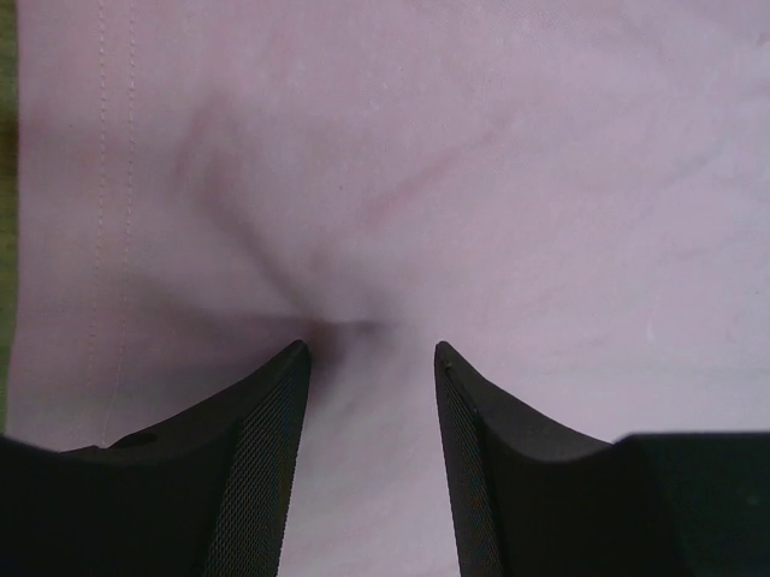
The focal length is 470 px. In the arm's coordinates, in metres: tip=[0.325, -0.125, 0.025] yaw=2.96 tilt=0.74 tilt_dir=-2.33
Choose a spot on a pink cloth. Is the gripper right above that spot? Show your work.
Pink cloth: pixel (525, 183)
Where the gripper would land: (352, 340)
Gap right in the image ≈ 0.070 m
Gap up in the image ≈ 0.050 m
Image right, in the arm's axes = (cos(yaw), sin(yaw)) = (cos(2.96), sin(2.96)) = (-0.984, 0.181)
Image up, in the arm's axes = (-sin(yaw), cos(yaw)) = (-0.181, -0.984)
Move = gap right × image right + gap up × image up = 0.070 × (-0.984, 0.181) + 0.050 × (-0.181, -0.984) = (-0.078, -0.037) m
New position = tip + move = (0.325, -0.125) + (-0.078, -0.037) = (0.247, -0.162) m
Length of the move = √((-0.078)² + (-0.037)²) = 0.086 m
Lined up (within 0.02 m)? 0.086 ≥ 0.02, so no
